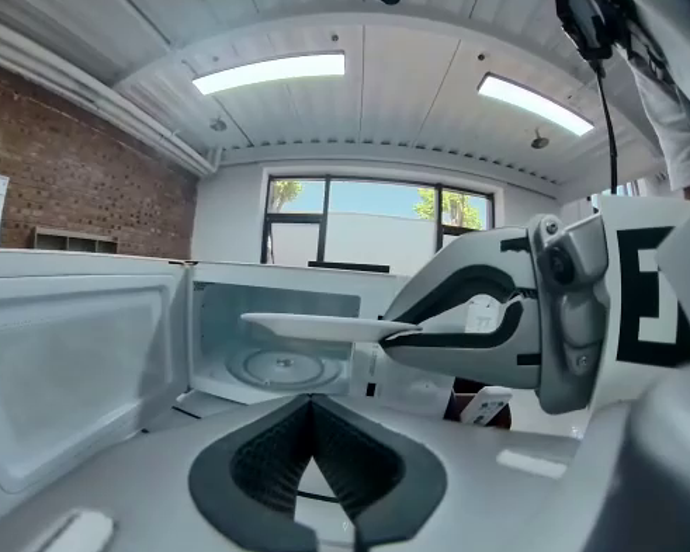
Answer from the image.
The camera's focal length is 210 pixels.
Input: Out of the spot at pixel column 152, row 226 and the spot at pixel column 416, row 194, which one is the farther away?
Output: spot at pixel column 416, row 194
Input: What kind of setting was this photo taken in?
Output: It was taken indoors, in a room with a brick wall, a white ceiling with bright light panels, and a wide window.
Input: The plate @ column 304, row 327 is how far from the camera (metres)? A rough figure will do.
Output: 0.1
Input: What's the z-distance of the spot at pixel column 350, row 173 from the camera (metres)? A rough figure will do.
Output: 2.9
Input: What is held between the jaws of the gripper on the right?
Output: A white plate is held between the jaws of the gripper on the right.
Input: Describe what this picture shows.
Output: A robotic gripper holds a white plate in front of an open white microwave, with another gripper's dark jaws in the foreground.
